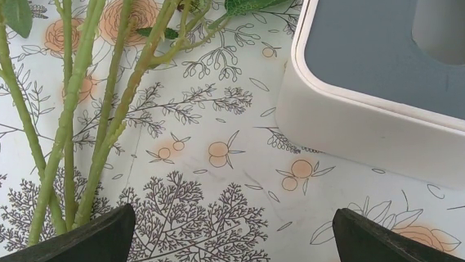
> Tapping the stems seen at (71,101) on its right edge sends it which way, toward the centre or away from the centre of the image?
away from the centre
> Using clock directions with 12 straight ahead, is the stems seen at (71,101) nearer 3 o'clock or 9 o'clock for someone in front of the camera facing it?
3 o'clock
